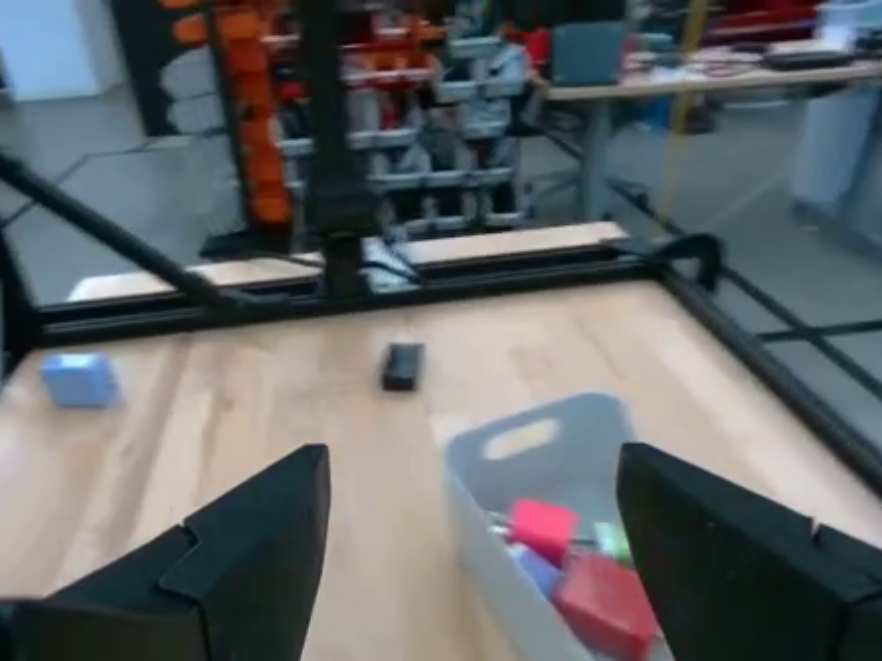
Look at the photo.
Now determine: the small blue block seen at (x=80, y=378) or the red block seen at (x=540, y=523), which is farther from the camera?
The small blue block.
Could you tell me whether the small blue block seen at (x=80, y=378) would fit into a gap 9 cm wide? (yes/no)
Yes.
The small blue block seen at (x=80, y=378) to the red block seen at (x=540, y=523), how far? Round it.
0.44 m.
